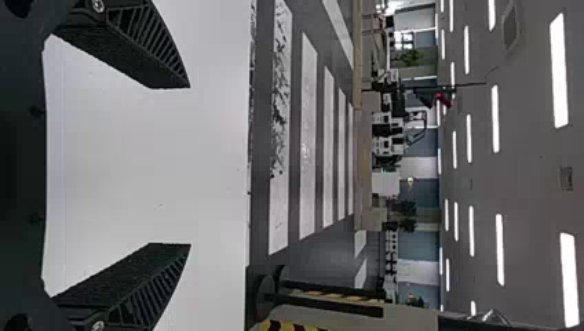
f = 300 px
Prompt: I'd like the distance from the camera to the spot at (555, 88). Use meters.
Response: 3.34

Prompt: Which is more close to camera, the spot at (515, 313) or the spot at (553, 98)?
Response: spot at (553, 98)

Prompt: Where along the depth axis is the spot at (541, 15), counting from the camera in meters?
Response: 3.76

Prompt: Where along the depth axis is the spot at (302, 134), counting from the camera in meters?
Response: 3.22

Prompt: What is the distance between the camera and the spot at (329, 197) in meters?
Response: 4.38

